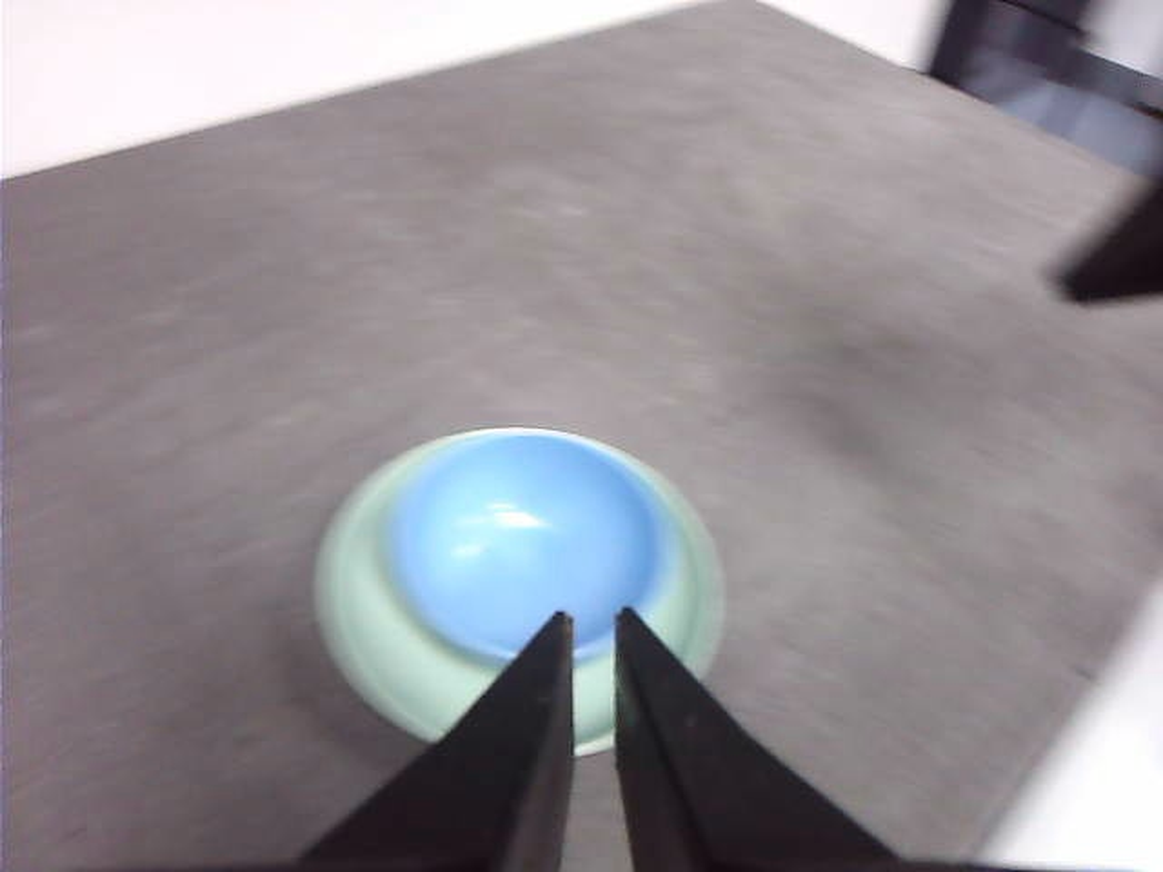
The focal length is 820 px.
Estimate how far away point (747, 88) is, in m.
0.92
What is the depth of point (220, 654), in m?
0.41
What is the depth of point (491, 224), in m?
0.68
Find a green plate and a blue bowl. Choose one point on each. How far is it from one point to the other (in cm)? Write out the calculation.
Green plate: pixel (418, 680), depth ≈ 39.4 cm
Blue bowl: pixel (522, 525), depth ≈ 46.3 cm
Gap in the image plane ≈ 7.9 cm
Depth gap = 46.3 − 39.4 = 6.9 cm
Total distance = √(gap in the image plane² + depth gap²) = √(7.9² + 6.9²) = 10.5 cm
